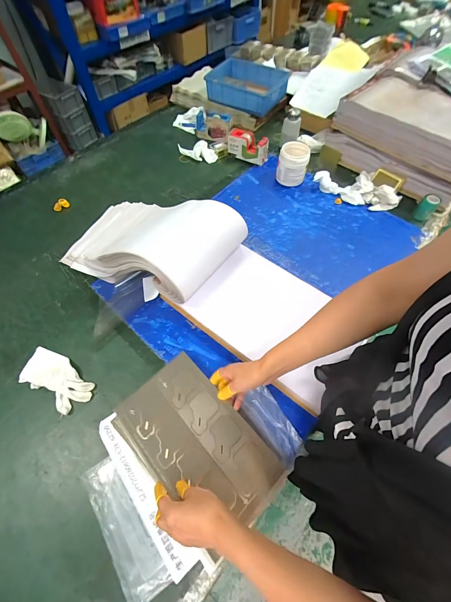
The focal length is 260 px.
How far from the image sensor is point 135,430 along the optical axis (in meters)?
0.49

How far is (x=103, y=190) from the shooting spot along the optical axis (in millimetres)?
884

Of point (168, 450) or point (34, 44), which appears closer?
point (168, 450)

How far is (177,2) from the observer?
1.52m

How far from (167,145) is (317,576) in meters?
1.18

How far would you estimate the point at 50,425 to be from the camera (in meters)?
0.54

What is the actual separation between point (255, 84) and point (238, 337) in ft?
3.40

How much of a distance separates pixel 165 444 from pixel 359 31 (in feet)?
8.13

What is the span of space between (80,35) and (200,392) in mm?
2012

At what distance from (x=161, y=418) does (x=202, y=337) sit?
0.20 m

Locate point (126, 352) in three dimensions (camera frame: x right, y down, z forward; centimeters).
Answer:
(-23.4, 12.2, 62.0)

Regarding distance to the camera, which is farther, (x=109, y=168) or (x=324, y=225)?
(x=109, y=168)

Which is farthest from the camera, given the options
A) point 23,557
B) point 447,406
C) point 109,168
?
point 109,168

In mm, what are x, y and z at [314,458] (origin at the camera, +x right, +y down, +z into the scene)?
(147, 259, 432)

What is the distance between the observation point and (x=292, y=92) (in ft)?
3.66

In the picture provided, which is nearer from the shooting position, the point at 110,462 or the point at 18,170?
the point at 110,462

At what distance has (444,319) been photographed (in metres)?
0.20

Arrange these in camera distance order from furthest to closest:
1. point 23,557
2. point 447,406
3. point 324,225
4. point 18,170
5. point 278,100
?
point 18,170 → point 278,100 → point 324,225 → point 23,557 → point 447,406

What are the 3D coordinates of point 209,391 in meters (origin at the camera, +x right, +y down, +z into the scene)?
(-0.032, 0.185, 0.534)

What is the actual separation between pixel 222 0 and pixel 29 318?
90.68 inches

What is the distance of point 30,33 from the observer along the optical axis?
1.58 m

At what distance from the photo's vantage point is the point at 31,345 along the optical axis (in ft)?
2.04

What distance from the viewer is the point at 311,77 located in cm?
106.9
